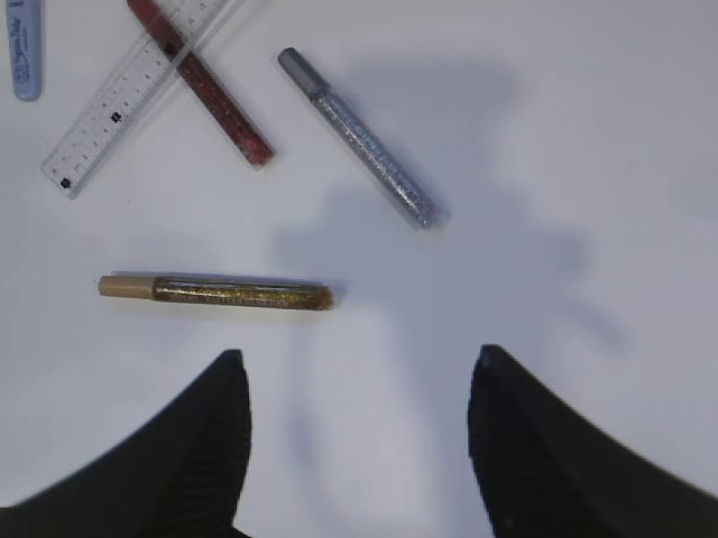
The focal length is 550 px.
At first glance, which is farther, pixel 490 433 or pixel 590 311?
pixel 590 311

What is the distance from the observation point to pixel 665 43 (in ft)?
0.961

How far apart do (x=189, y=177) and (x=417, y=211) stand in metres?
0.134

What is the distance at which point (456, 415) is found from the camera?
28.8 centimetres

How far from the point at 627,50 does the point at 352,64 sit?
14.8 centimetres

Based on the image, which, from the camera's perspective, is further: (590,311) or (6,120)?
(6,120)

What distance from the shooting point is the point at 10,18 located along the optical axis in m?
0.336

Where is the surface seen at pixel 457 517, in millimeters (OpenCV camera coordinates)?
(49, 138, 284)

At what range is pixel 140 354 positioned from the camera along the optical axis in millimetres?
311

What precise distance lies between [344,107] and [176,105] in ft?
0.333

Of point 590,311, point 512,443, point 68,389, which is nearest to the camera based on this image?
point 512,443

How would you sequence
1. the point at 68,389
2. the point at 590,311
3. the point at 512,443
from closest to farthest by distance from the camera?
the point at 512,443 < the point at 590,311 < the point at 68,389

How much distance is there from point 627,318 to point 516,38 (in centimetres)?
16.0

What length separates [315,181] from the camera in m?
0.309

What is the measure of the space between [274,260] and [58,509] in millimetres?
244

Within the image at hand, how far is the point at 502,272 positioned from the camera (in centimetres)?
29.2

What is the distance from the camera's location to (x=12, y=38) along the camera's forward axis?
1.096 feet

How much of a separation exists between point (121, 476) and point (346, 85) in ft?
0.887

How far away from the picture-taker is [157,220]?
31.8 cm

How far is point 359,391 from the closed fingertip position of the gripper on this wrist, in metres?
0.182

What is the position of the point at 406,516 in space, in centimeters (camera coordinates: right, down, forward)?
(2.3, 13.9, 28.7)

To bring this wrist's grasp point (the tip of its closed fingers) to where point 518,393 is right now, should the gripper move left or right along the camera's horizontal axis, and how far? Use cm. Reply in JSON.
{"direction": "right", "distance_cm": 2.8}

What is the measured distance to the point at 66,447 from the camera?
311mm

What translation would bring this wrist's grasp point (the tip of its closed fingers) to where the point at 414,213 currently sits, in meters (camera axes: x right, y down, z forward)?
(0.029, -0.044, 0.169)

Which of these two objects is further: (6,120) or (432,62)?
(6,120)

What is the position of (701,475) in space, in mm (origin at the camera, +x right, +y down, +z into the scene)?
(167, 112, 272)

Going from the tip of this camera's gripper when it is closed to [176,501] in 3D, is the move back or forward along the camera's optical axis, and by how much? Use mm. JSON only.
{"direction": "back", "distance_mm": 45}
